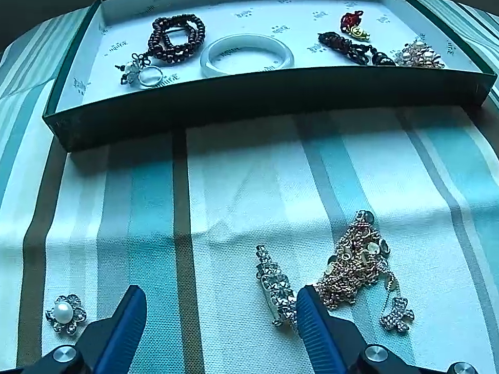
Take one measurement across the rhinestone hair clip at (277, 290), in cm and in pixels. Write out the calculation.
Physical size ≈ 3.8 cm
Endpoints: (260, 245), (291, 328)
Size in pixels = √((291 - 260)² + (328 - 245)²) = 89 px
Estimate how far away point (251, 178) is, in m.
0.16
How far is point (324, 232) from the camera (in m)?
0.14
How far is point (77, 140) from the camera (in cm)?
17.7
